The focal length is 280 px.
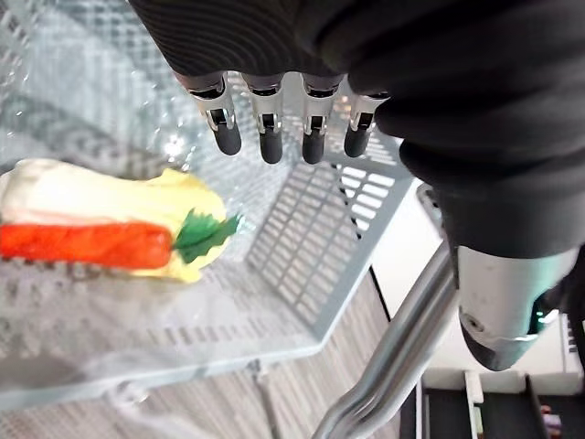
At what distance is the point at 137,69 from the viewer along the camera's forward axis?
269 mm

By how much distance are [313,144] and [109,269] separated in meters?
0.203

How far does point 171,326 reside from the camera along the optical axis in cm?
22.8

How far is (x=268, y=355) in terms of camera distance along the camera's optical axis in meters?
0.268

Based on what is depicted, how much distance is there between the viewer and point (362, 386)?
18.1cm

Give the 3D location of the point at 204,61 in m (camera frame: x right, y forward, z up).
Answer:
(-0.028, 0.080, 0.048)

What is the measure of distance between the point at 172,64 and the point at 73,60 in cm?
23.6

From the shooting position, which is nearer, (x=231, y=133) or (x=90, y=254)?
(x=231, y=133)

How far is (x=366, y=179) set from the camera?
0.364 meters

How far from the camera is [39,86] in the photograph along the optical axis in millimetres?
223

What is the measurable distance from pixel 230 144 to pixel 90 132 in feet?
0.629

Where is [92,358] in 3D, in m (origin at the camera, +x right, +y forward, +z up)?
(-0.125, 0.166, -0.079)

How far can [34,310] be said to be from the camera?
168 millimetres

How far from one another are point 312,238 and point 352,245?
0.193 ft

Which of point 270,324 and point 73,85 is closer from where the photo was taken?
point 73,85

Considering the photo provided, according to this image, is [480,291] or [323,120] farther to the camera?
[323,120]

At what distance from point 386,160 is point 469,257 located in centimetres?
26.4

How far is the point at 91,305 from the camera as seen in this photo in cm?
20.1

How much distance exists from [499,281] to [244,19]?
0.401 feet

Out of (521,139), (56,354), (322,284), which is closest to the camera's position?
(521,139)

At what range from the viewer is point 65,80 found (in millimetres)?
233

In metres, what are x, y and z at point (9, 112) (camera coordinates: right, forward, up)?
(-0.226, 0.212, 0.090)

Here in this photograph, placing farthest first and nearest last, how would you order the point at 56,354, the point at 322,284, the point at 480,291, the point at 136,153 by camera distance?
the point at 322,284
the point at 136,153
the point at 56,354
the point at 480,291
